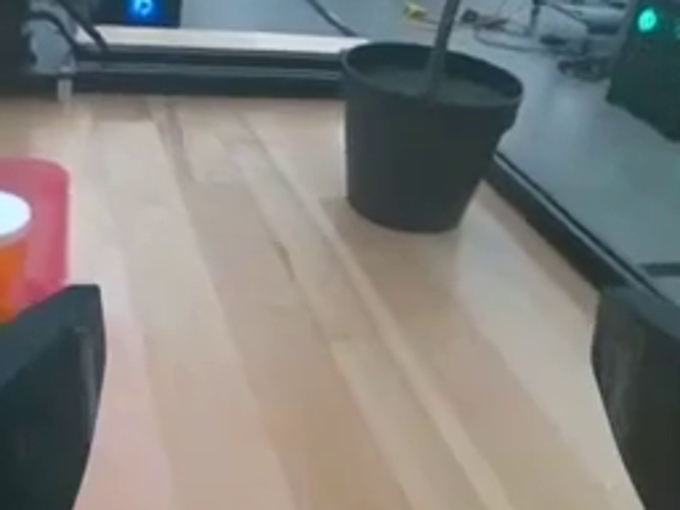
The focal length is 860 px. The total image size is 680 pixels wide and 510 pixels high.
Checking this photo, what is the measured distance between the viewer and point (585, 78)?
12.308 ft

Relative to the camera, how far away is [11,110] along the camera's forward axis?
0.654 m

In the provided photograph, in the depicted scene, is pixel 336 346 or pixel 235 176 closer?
pixel 336 346

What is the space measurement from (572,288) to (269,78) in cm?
33.6

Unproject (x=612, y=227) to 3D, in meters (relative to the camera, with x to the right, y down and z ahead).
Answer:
(0.765, -0.083, 2.507)

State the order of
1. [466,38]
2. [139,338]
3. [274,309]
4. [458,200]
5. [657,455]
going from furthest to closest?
[466,38]
[458,200]
[274,309]
[139,338]
[657,455]

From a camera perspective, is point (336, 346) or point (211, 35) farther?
point (211, 35)

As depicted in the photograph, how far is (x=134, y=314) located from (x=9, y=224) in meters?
0.096

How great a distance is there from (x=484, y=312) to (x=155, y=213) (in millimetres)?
215

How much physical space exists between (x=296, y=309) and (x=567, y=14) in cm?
387.9

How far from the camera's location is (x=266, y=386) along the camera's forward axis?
1.380 feet

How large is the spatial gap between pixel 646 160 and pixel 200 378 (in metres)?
2.849

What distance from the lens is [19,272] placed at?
1.277 ft

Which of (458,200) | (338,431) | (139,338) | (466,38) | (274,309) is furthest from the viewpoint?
(466,38)

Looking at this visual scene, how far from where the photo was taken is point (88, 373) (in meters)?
0.096

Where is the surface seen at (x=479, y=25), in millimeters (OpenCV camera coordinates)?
(628, -1049, 3930)

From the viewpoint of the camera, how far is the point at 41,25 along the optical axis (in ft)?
2.354

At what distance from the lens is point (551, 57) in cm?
394.3

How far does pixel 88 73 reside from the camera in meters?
0.694

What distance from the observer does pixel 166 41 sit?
2.573ft

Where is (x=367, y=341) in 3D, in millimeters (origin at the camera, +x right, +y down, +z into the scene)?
(14, 46, 469)

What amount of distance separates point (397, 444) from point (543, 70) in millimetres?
3594

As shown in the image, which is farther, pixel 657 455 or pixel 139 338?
pixel 139 338
